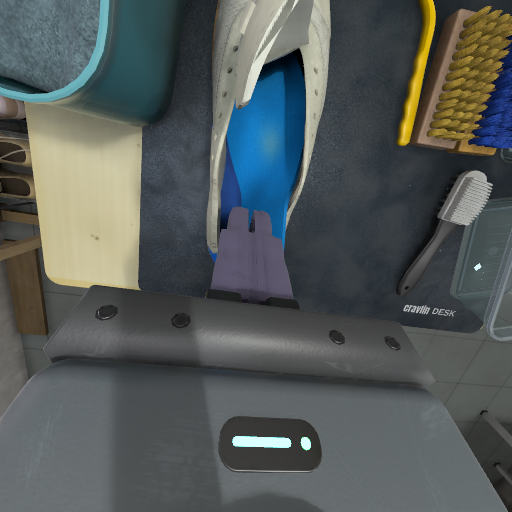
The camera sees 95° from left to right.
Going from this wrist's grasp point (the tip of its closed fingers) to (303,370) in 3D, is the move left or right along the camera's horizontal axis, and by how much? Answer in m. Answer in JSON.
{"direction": "right", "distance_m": 0.017}

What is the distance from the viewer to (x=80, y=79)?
0.328 feet

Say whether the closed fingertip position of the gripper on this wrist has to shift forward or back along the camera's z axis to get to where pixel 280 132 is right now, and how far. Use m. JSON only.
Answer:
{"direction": "forward", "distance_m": 0.064}

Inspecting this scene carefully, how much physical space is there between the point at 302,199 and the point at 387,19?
0.577 feet

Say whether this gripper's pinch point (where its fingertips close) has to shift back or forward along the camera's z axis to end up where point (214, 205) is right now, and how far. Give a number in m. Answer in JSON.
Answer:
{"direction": "forward", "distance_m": 0.038}

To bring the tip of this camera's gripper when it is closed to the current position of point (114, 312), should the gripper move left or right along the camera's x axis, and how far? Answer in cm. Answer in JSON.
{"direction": "left", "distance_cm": 2.9}

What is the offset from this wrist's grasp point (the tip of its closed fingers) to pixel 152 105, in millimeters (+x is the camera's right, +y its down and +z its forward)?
(-74, -97, 27)

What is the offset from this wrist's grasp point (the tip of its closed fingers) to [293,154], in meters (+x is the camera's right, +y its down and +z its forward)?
(0.039, -0.071, 0.053)

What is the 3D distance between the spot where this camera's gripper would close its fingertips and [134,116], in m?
0.123

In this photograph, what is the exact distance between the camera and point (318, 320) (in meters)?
0.070

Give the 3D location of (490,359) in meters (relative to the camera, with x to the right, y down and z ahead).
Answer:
(1.321, 0.583, 1.309)

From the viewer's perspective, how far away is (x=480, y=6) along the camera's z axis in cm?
21.7

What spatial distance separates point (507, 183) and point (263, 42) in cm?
36.1

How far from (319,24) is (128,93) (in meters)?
0.147

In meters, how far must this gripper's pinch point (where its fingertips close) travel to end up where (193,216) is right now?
0.130

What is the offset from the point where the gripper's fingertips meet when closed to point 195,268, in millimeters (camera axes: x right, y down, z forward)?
(-68, 34, 132)

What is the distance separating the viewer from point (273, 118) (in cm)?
21.7

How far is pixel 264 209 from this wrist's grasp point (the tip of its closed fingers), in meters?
0.056

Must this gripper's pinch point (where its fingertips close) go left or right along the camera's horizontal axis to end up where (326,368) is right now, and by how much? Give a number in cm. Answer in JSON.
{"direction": "right", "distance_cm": 2.3}

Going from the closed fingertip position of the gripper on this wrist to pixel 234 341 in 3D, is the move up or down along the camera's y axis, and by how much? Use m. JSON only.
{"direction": "down", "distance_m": 0.040}
